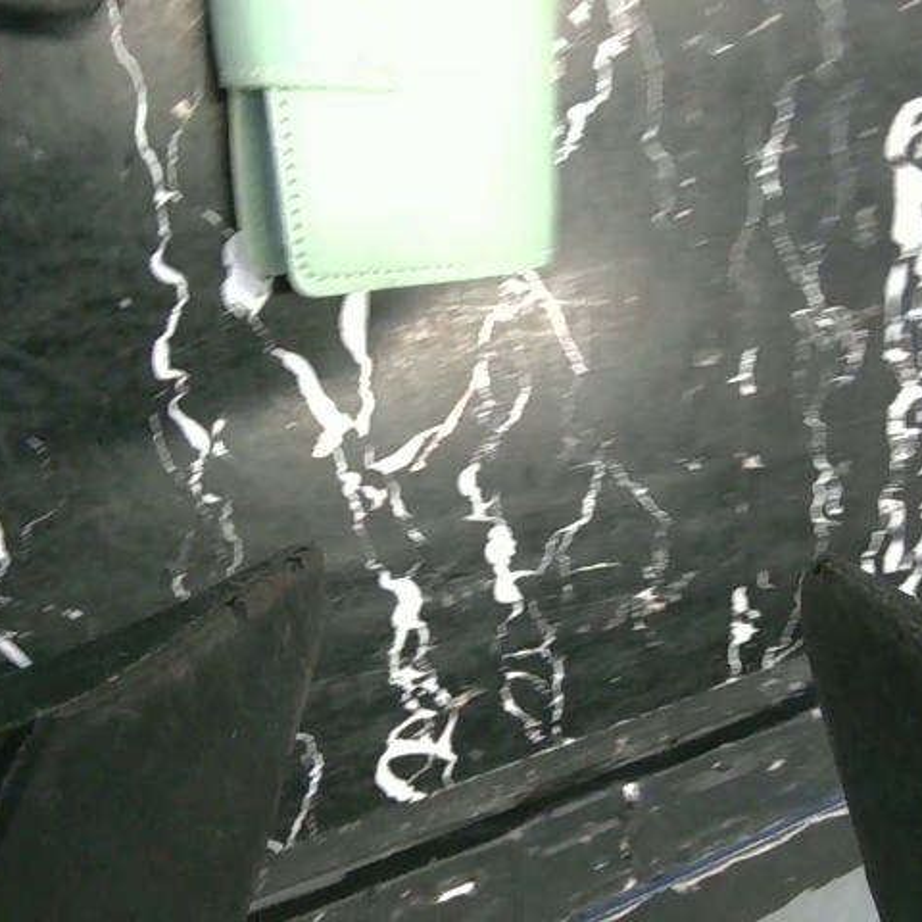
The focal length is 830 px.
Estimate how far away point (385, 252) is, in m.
0.183
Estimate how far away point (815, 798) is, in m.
0.400
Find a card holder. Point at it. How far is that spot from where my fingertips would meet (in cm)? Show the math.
Where the fingertips would meet: at (559, 568), depth ≈ 14.9 cm
Card holder: at (387, 91), depth ≈ 17.1 cm
Forward = object depth − fingertip depth = 17.1 − 14.9 = 2.2 cm
Right of the fingertips ≈ -3.6 cm
Down from the fingertips ≈ -9.6 cm
Distance = √(forward² + right² + down²) = √(2.2² + (-3.6)² + (-9.6)²) = 10.5 cm
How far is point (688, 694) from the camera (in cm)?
32.9
